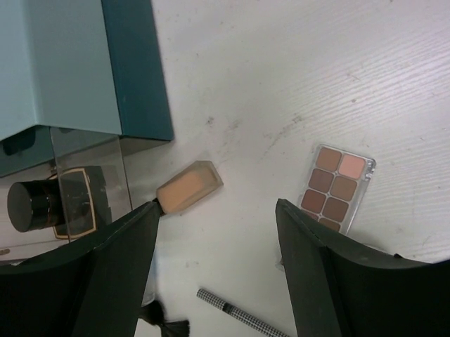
**Question:** If I'm looking into the lens and want the dark-capped bottle @ (x=31, y=205) moved next to the palette, do I move it to my left or right?
**Answer:** Left

**Question:** If a zoomed-in crop is centered on the tan tube and I want it on the palette instead, which way do I slide the crop, right or left?
**Answer:** Right

**Question:** If a tool must reach the tan tube from the side facing the dark-capped bottle @ (x=31, y=205), is that right or left, from the camera's view?
**Answer:** Left

